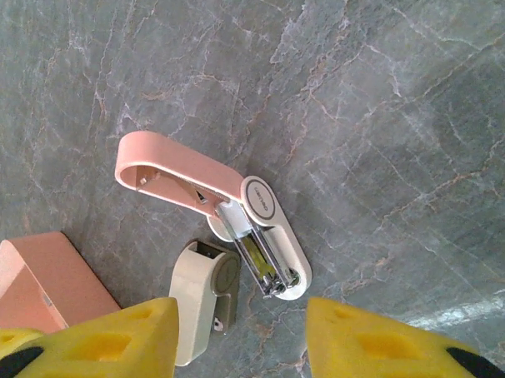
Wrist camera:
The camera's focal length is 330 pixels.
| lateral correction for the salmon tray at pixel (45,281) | left |
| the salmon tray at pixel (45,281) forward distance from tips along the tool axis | 126mm |
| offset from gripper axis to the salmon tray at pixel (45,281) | left 153mm and down 101mm |
